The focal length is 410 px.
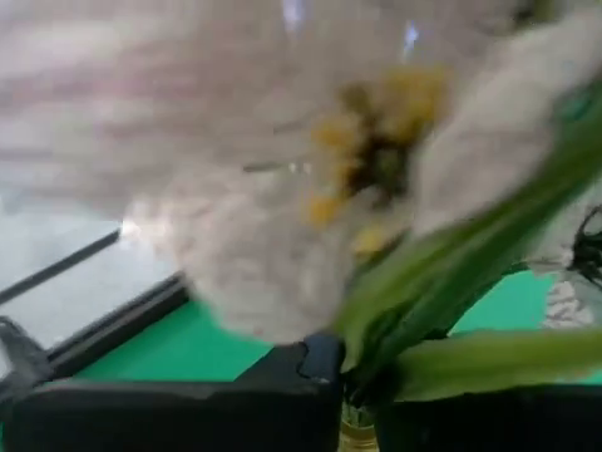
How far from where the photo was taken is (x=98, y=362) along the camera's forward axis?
317mm

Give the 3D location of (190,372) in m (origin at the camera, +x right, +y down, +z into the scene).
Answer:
(-0.082, 0.108, 0.303)

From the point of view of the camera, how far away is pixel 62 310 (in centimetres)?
140.3

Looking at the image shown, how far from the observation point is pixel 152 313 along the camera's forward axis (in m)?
0.34

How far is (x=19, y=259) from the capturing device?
5.311ft

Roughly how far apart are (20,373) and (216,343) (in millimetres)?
135

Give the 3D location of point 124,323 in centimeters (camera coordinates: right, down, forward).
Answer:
(-14.1, 7.8, 33.0)

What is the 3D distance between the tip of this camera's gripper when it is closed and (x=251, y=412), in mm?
77

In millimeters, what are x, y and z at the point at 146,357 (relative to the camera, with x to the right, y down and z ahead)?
(-119, 101, 316)

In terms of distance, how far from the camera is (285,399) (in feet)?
0.11

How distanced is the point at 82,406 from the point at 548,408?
0.131 ft

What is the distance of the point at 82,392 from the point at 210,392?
0.01m

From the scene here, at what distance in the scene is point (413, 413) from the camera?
0.06 meters

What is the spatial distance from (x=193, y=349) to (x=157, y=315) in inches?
1.91

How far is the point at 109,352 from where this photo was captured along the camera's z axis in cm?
32.3

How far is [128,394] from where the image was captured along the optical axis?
3.5 centimetres

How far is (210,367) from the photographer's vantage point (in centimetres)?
30.4

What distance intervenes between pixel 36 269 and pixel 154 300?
1.50 metres
